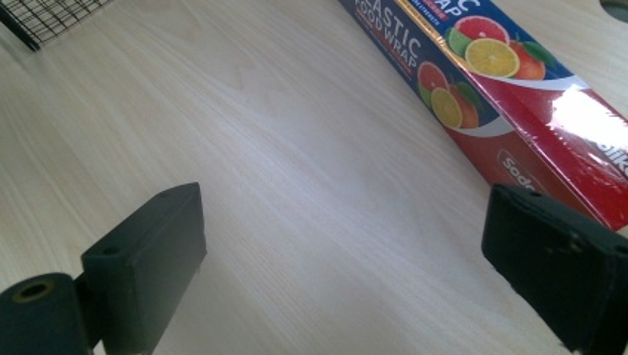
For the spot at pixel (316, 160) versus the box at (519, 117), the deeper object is the spot at pixel (316, 160).
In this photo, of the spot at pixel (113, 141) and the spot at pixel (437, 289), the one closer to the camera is the spot at pixel (437, 289).
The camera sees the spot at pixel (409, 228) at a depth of 19.9 centimetres.
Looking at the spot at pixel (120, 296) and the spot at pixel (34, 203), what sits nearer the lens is the spot at pixel (120, 296).
